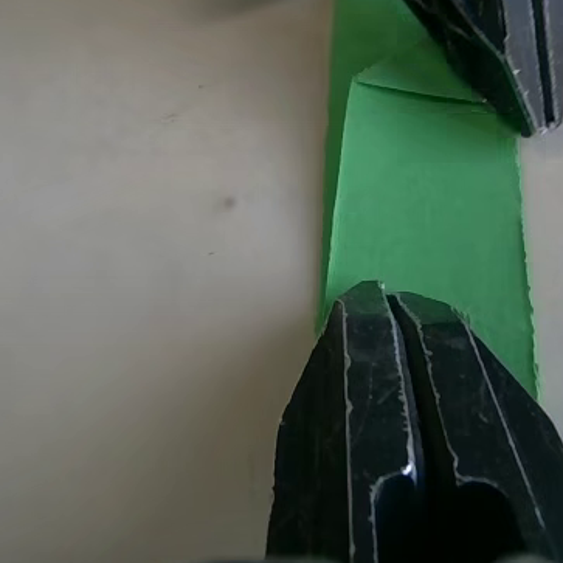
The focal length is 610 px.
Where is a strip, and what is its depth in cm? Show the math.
Location: (425, 185)
Endpoints: (326, 138), (518, 145)
Size in the image = √((518 - 326)² + (145 - 138)²) = 192 px
Real size ≈ 3.8 cm
Distance from the camera = focal length · real size / size in the image = 610 · 3.8 / 192 = 12.1 cm
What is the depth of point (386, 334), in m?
0.08
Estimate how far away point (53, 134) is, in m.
0.13
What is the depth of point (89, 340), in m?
0.10
